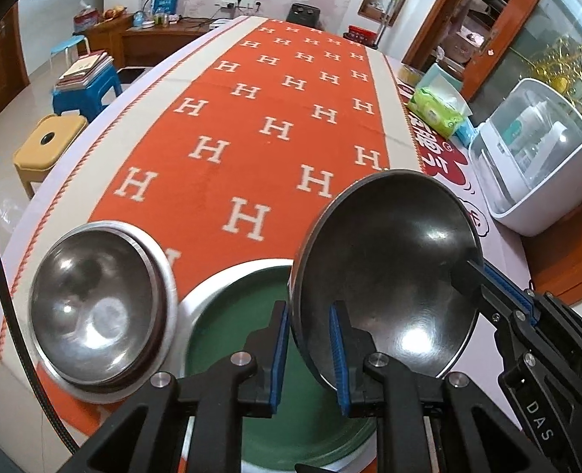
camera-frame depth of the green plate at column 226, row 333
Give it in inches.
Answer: Close to 7.7 inches.
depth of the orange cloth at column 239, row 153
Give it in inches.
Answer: Close to 13.1 inches.
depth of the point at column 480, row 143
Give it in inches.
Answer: Close to 18.0 inches.
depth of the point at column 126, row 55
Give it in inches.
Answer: Close to 60.8 inches.
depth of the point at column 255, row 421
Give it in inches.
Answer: Close to 7.0 inches.
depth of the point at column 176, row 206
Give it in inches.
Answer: Close to 10.8 inches.
